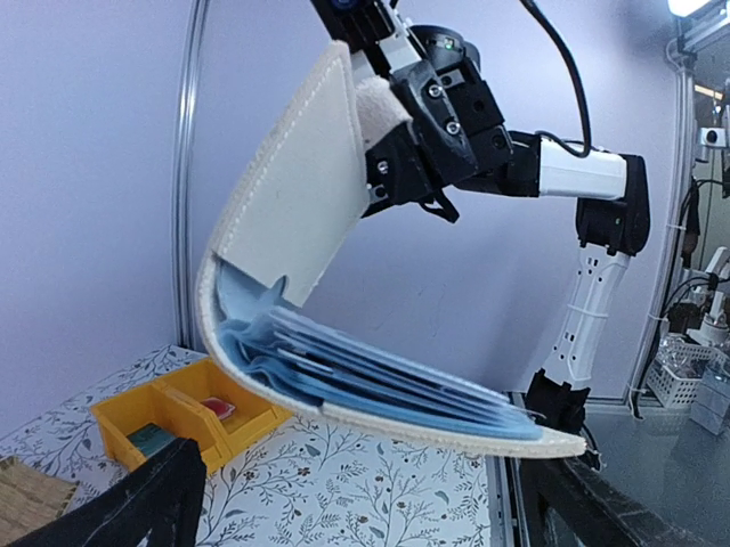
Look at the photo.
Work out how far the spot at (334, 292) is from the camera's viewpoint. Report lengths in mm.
775
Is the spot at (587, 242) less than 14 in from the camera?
nope
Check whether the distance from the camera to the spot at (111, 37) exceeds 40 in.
nope
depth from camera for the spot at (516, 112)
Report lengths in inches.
24.7
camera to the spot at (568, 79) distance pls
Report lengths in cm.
58.8
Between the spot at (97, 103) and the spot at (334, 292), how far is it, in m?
0.585
